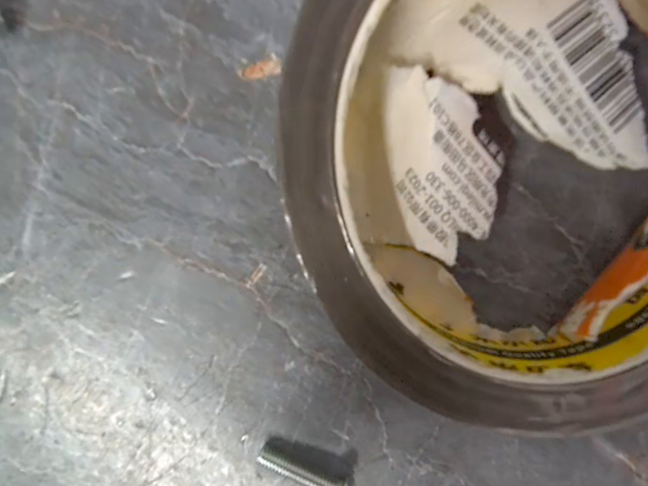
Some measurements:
Judging by eye, the point at <511, 151> is 4.3 in from the camera.
The point at <462, 56> lies at roughly 3.9 in from the camera.
The point at <491, 478> has a depth from the camera of 4.7 in.
Judging by eye, the point at <574, 233> is 4.3 in from the camera.
The point at <491, 478> and the point at <477, 14> sit about 3.7 in from each other.
